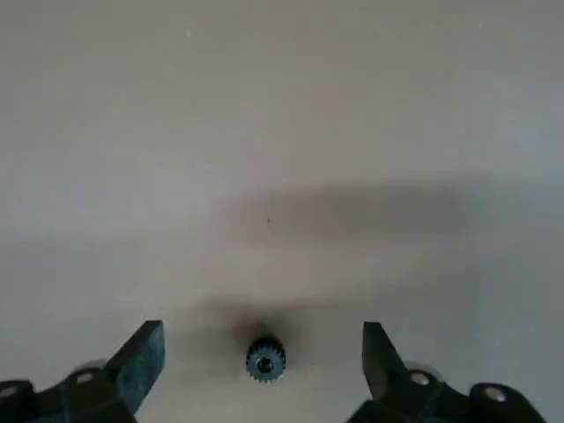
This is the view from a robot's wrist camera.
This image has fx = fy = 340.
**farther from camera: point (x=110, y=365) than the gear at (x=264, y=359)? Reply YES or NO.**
NO

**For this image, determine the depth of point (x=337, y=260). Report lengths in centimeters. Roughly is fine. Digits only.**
19

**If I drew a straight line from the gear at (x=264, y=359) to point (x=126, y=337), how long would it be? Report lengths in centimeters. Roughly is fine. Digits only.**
8

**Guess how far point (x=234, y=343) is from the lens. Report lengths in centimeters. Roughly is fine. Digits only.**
19

